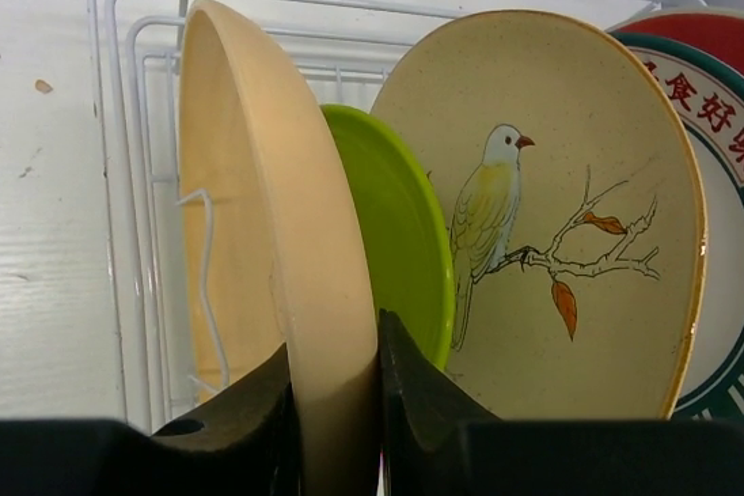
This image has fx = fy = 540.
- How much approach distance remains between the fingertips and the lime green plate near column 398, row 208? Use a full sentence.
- The forward offset of the lime green plate near column 398, row 208 from the gripper's fingertips along the gripper's pointing direction is 6.0 centimeters.
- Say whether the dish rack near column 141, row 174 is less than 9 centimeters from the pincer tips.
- nope
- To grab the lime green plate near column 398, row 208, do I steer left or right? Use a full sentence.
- To line up with the lime green plate near column 398, row 208, the gripper must shift right.
